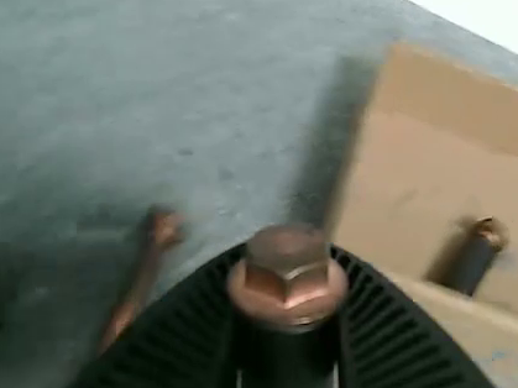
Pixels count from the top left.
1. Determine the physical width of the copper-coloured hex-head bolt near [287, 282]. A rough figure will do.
2cm
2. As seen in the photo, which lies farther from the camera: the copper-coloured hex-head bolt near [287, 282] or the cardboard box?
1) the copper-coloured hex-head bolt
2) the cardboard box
2) the cardboard box
